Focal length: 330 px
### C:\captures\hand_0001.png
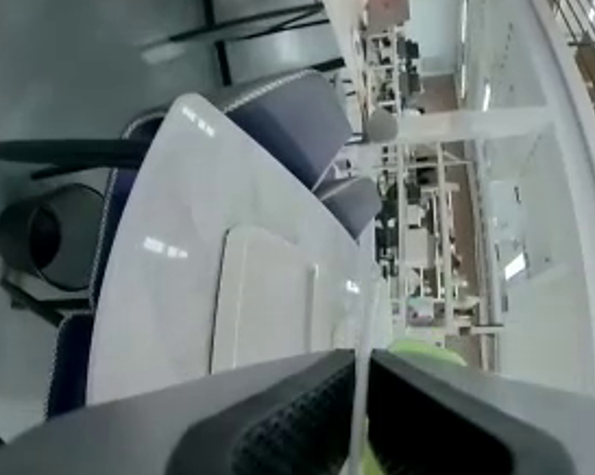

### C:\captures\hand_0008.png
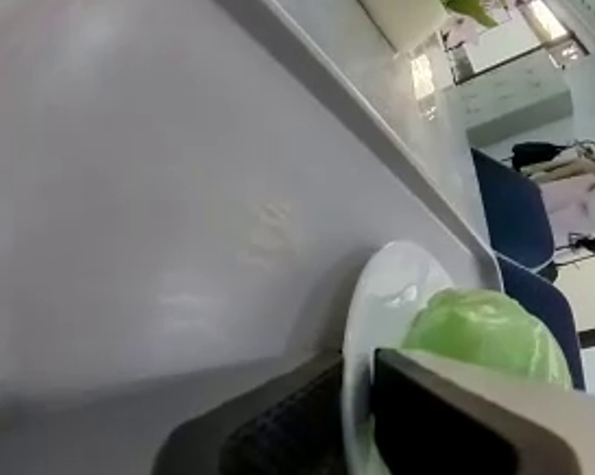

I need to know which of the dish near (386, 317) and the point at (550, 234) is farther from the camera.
point at (550, 234)
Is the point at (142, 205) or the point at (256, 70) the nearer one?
point at (142, 205)
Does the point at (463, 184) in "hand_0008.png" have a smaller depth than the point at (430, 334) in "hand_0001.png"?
Yes
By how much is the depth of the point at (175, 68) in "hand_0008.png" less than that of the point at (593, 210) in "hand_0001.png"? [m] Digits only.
2.16
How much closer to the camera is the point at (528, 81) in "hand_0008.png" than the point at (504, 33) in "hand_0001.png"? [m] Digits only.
0.86
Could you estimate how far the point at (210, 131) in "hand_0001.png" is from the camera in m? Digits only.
0.41
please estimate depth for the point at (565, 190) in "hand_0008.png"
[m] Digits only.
2.18
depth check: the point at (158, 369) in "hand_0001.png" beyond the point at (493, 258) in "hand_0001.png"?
No
